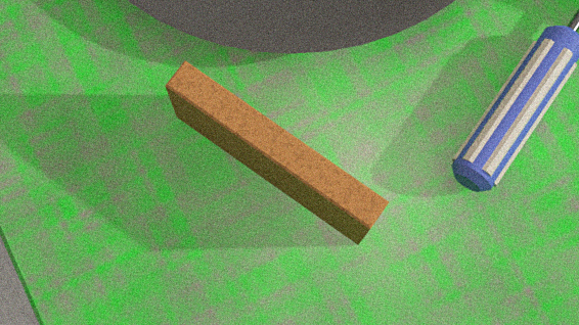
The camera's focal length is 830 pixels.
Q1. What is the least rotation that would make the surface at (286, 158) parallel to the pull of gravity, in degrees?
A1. 90°

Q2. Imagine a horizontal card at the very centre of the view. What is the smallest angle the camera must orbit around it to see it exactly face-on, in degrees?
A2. 14°

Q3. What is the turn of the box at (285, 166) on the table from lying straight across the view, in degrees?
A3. 36°

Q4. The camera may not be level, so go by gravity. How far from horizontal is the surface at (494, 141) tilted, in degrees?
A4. 8°

